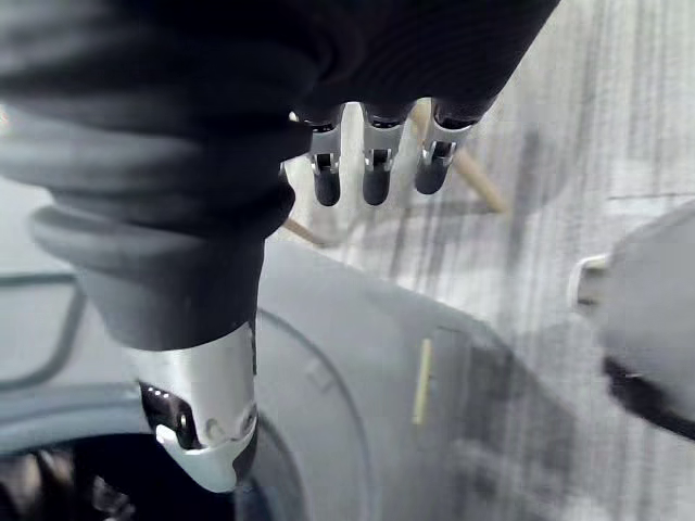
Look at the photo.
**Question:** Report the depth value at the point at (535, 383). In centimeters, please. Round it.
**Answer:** It's about 42 cm away.

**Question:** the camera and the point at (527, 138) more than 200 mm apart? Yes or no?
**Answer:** yes

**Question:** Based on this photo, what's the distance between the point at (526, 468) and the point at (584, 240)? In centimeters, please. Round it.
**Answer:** Roughly 30 cm in a straight line.

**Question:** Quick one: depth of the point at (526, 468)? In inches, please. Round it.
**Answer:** Maybe 16 in.

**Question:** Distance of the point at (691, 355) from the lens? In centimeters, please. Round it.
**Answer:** 11 cm or so.

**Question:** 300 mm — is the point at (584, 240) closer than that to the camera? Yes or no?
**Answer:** no

